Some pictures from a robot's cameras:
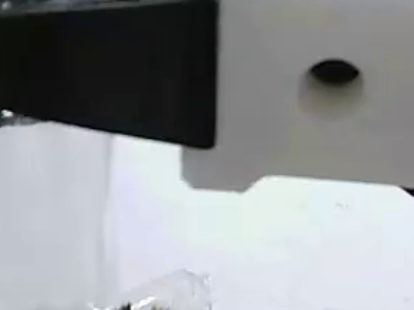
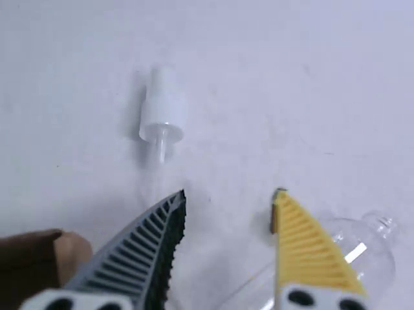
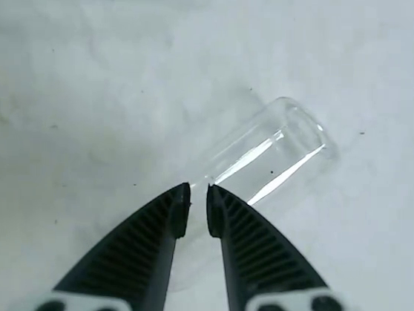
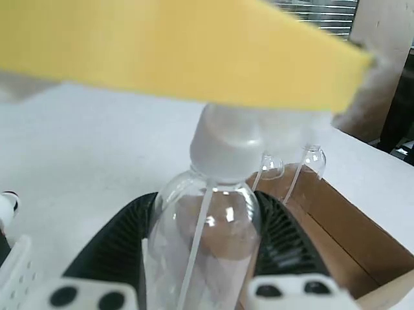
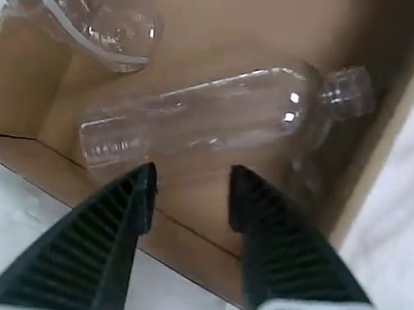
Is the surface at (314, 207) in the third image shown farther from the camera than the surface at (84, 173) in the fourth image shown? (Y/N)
N
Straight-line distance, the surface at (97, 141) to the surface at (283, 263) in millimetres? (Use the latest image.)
About 147 millimetres
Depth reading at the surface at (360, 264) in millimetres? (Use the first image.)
About 462 millimetres
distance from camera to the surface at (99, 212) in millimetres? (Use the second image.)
About 160 millimetres
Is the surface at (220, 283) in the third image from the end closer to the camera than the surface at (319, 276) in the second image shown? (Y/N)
N
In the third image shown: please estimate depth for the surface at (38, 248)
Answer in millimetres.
About 183 millimetres
